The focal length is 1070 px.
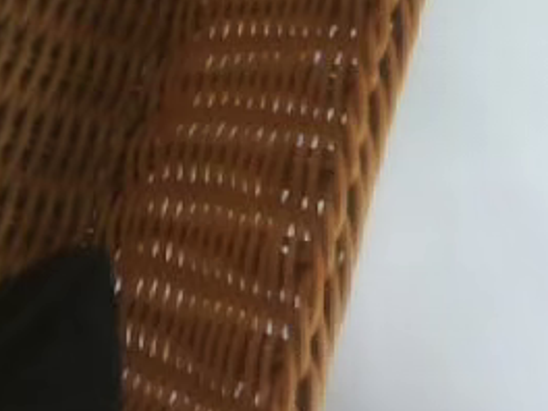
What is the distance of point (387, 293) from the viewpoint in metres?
0.397

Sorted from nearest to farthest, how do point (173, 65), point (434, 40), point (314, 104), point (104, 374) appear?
point (104, 374), point (314, 104), point (173, 65), point (434, 40)

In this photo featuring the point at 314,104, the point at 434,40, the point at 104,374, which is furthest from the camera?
the point at 434,40

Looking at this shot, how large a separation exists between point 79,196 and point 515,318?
0.645 ft

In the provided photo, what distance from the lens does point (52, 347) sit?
0.354 ft

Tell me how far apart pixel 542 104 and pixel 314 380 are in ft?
0.696

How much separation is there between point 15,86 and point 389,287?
159mm

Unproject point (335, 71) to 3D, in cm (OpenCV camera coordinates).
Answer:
(1.5, -3.3, 26.7)

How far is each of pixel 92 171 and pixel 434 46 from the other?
14.7 centimetres

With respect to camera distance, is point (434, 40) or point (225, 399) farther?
point (434, 40)

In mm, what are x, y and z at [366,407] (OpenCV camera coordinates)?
(34, 73, 396)

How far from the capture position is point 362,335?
393 mm

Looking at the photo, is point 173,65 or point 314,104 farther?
point 173,65

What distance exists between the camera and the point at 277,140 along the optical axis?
0.280m

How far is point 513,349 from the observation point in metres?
0.431

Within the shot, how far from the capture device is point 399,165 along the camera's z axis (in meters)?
0.395

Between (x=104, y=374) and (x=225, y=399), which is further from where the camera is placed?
(x=225, y=399)

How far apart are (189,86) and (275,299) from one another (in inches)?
3.11

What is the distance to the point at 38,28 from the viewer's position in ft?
0.992

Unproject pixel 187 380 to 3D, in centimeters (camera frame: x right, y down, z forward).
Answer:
(-2.1, 4.4, 28.9)

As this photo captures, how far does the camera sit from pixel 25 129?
0.997ft

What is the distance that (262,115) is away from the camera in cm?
28.8

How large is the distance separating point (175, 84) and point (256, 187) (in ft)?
0.175
